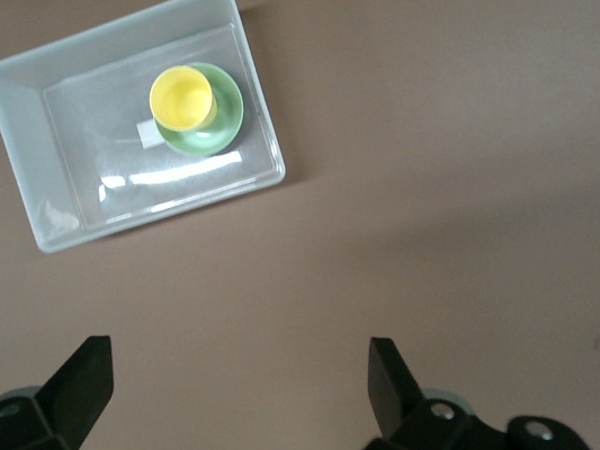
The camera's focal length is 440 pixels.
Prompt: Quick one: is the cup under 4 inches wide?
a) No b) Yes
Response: b) Yes

